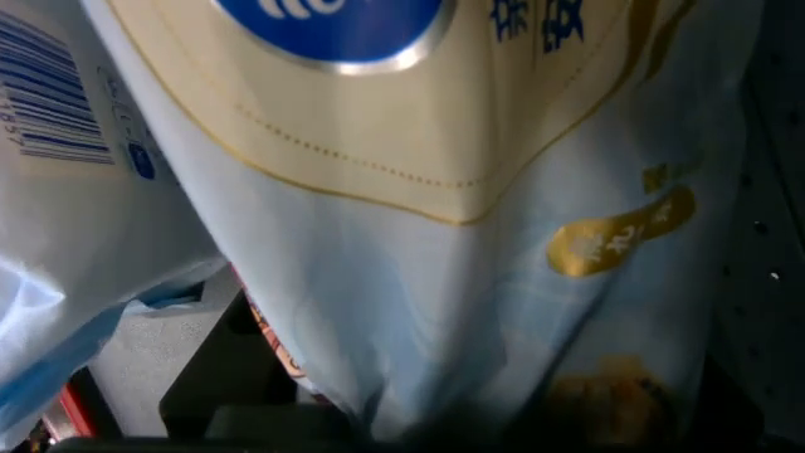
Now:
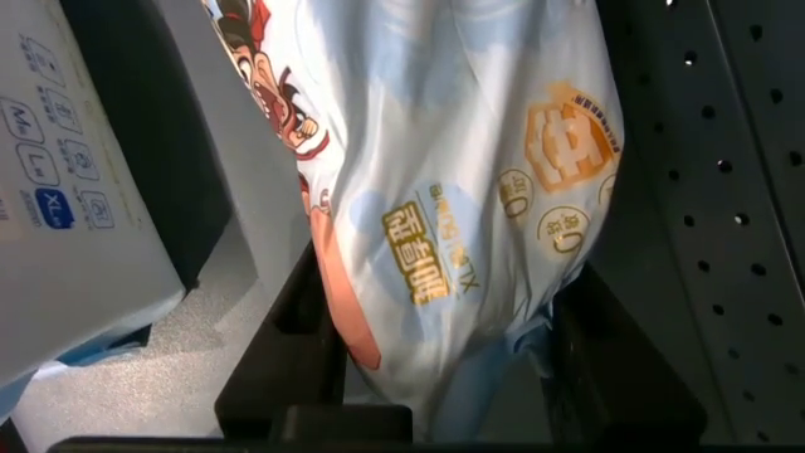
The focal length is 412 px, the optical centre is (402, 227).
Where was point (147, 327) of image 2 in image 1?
[200, 285]
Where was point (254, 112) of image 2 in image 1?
hidden
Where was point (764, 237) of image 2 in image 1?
[766, 199]
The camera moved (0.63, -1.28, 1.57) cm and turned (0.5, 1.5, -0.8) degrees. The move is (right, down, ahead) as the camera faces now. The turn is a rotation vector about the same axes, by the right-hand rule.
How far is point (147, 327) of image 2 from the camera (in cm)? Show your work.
Match in image 1: (200, 285)
Lens distortion: small
Without the rotation = (200, 285) rotated by (-0.5, -1.5, 0.8) degrees = (185, 287)
Shift in y = 287 − 327 = -40 px
Pixels from centre = 287 − 227 = 60 px
Depth = (focal length × move down − pixels from centre × move ahead) ÷ shift = (412 × (-1.28) − 60 × 1.57) ÷ (-40) = (-527.36 − 94.2) ÷ (-40) = -621.56 ÷ (-40) = 15.5 cm
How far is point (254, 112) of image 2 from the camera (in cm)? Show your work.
Match in image 1: hidden, so can't triangulate
Estimated depth ≈ 16.1 cm
